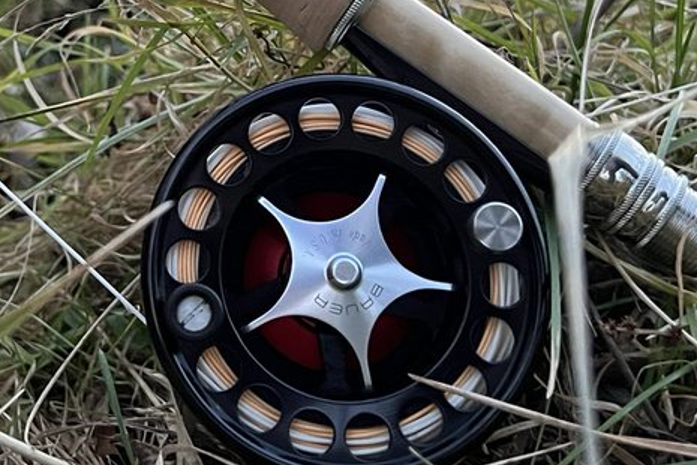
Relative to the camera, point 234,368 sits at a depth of 33.2 centimetres.
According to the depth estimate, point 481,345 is 32.6 centimetres from the camera.
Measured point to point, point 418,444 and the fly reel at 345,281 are 3.5 centimetres apart.
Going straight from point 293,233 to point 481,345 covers 4.3 centimetres.
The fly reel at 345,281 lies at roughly 32.3 centimetres from the camera.
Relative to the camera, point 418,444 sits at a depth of 32.1 centimetres.
